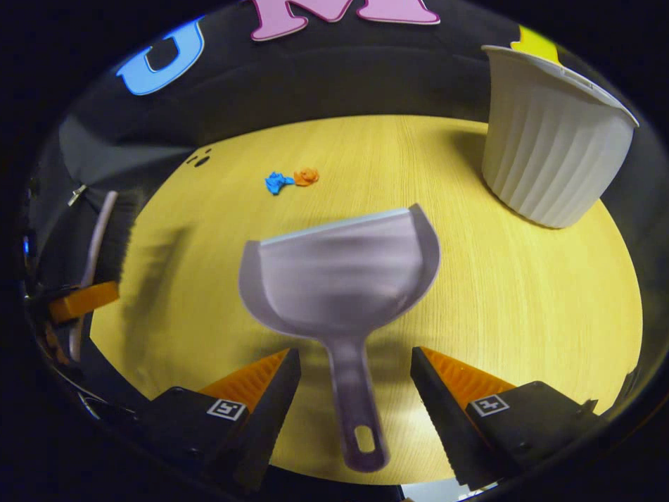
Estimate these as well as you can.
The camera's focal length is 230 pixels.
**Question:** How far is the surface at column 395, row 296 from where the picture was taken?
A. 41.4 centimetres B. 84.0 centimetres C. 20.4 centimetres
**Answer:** C.

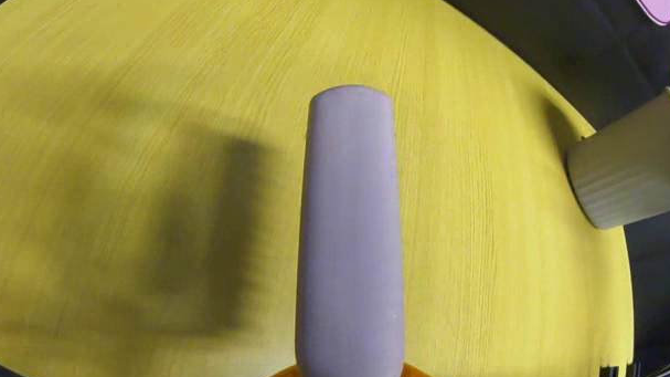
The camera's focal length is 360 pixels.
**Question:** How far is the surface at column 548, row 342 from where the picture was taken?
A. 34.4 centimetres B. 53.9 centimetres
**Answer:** A.

